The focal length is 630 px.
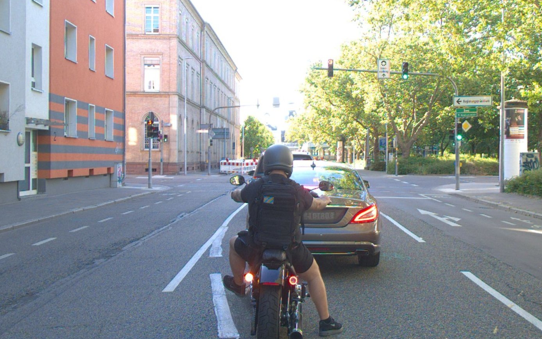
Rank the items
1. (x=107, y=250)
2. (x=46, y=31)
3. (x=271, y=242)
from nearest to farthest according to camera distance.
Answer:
(x=271, y=242) < (x=107, y=250) < (x=46, y=31)

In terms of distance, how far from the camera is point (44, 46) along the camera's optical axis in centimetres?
2170

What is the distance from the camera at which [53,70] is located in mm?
22354

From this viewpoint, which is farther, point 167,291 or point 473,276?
point 473,276

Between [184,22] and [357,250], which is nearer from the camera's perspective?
[357,250]

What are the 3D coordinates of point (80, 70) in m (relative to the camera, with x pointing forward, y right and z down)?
(25.13, -7.47, -3.73)

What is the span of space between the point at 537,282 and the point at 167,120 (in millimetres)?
42682

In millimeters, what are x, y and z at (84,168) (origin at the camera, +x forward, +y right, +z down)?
(25746, -7455, -23)

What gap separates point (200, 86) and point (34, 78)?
38933mm

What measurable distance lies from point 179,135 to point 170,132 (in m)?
0.81

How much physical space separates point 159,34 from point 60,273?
41.8 m

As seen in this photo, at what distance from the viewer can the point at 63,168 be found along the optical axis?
23.3 m

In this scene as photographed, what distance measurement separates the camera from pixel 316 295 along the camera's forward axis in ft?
17.9

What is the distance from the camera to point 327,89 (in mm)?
74229

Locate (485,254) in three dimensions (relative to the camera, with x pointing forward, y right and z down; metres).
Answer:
(10.04, 3.47, 1.31)

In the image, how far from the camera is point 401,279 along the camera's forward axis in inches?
309

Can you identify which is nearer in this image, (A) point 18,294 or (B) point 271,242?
(B) point 271,242

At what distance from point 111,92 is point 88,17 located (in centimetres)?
422

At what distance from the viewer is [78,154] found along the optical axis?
25.0 metres

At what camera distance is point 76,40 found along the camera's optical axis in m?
24.8

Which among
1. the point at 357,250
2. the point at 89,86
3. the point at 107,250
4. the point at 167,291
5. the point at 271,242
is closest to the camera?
the point at 271,242

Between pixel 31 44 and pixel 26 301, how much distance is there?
15380mm

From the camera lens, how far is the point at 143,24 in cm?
4856
